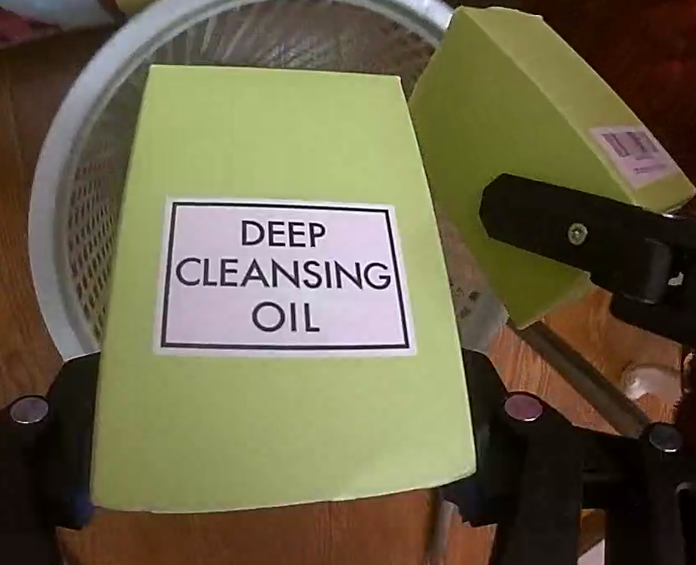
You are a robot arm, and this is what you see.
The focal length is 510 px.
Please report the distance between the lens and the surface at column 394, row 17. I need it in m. 0.215 metres
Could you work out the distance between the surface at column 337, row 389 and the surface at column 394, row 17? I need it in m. 0.197 metres
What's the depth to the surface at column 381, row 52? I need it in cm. 26.5 centimetres
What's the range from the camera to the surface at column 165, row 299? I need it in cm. 7.4 centimetres
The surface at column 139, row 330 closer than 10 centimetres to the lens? yes
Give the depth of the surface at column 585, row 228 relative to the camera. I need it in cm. 10.6 centimetres
